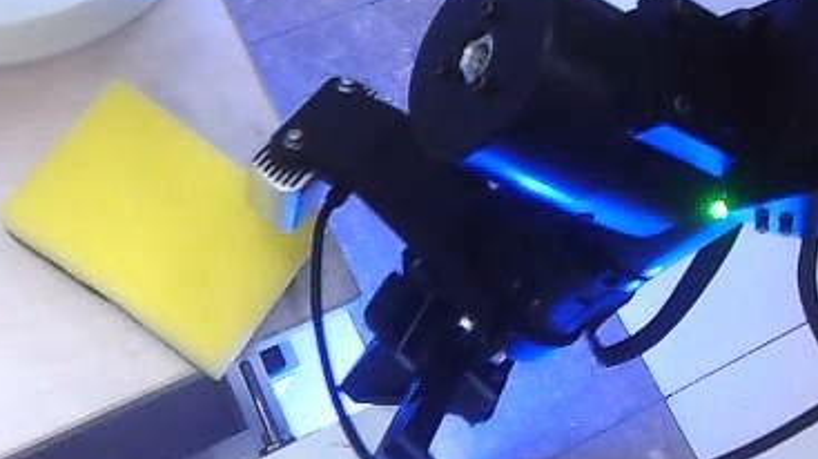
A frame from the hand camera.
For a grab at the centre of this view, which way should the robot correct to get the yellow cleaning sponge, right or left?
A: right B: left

B

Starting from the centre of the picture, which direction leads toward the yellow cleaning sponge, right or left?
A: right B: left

B

